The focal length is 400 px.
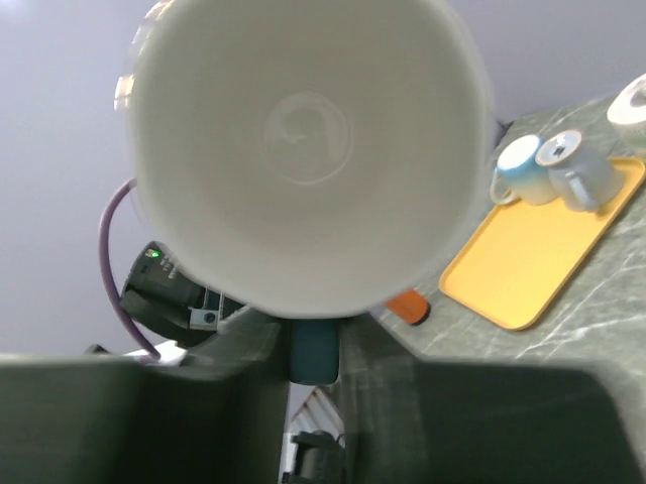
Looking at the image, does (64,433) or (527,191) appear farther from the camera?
(527,191)

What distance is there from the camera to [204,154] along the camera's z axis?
8.5 centimetres

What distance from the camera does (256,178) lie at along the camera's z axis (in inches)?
3.62

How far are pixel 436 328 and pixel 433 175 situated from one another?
0.636 metres

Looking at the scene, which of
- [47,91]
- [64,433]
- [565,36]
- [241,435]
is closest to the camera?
[64,433]

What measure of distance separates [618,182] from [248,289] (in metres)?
0.640

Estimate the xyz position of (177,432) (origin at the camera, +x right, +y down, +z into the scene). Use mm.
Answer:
(-19, 24, 48)

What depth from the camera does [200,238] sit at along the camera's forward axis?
3.34 inches

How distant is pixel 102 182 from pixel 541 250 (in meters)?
0.719

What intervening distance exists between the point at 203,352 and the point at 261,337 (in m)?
0.015

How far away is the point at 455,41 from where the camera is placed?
0.071 metres

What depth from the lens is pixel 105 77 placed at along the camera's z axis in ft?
2.135

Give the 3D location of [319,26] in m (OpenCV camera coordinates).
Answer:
(-0.002, -0.041, 0.076)

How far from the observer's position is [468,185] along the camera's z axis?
3.18 inches

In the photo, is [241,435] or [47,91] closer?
[241,435]

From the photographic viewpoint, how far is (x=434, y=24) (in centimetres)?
7.1

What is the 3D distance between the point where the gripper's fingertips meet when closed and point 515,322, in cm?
49.4

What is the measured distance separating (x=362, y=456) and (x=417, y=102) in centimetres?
6.6

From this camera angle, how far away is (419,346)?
68.0 cm

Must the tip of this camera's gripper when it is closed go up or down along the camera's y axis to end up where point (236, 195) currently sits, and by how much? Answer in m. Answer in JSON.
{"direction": "up", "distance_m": 0.029}

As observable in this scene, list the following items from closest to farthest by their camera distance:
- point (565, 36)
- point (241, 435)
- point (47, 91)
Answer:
1. point (241, 435)
2. point (47, 91)
3. point (565, 36)

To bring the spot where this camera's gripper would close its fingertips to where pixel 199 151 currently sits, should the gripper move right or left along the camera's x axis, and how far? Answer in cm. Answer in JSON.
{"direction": "left", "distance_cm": 2.3}

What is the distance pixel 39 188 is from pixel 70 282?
6.37 inches

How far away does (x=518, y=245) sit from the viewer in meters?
0.646

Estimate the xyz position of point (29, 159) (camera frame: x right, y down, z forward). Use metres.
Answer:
(-0.480, -0.128, 0.626)

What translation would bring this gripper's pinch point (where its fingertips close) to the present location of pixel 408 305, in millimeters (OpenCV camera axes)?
(142, 96, 547)

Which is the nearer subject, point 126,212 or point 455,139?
point 455,139
